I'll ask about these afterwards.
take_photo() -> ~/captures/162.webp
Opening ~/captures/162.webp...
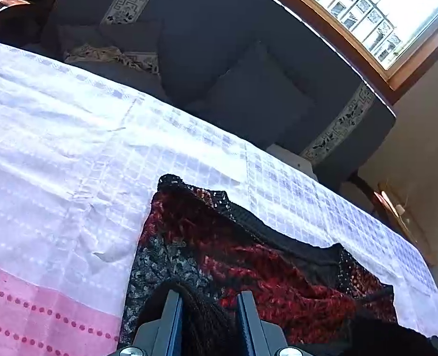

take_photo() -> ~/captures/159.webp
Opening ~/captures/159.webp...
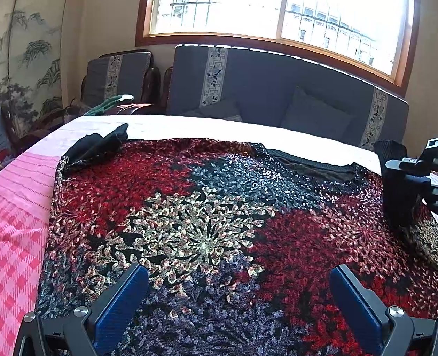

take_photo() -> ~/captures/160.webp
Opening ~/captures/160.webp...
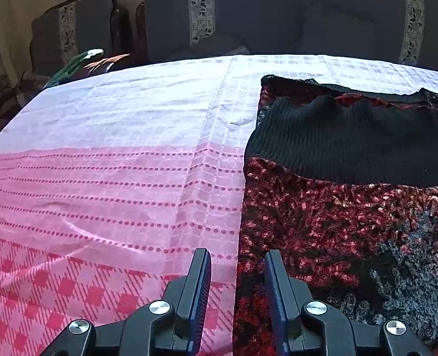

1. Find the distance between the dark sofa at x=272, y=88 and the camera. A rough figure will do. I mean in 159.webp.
~112 cm.
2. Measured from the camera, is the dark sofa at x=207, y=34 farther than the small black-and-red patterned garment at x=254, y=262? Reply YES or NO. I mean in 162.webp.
YES.
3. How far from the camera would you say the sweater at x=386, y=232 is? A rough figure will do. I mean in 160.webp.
~15 cm.
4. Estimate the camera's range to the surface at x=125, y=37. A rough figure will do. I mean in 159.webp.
~126 cm.
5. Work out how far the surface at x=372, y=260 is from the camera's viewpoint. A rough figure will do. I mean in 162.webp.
~44 cm.
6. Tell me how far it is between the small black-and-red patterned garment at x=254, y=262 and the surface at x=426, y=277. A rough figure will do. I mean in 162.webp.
~69 cm.
